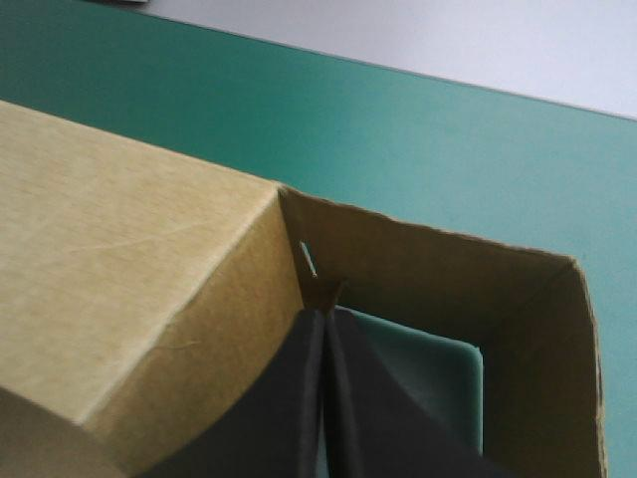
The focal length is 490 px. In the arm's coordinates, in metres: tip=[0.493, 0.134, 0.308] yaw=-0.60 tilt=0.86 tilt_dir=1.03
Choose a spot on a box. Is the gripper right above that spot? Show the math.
Box: pixel (160, 268)
Spot straight below the gripper: (339, 431)
Gap right in the picture ≈ -0.052 m
Gap up in the picture ≈ 0.028 m
Picture right, in the arm's axes = (cos(yaw), sin(yaw)) = (cos(-0.60), sin(-0.60)) = (0.825, -0.565)
Picture up, in the arm's axes = (-sin(yaw), cos(yaw)) = (0.565, 0.825)
Move = gap right · picture right + gap up · picture up = -0.052 · (0.825, -0.565) + 0.028 · (0.565, 0.825) = (-0.027, 0.052) m
Target = tip + move = (0.493, 0.134) + (-0.027, 0.052) = (0.466, 0.186) m
Length of the move = √((-0.027)² + 0.052²) = 0.059 m
Lined up (within 0.02 m)? 0.059 ≥ 0.02, so no
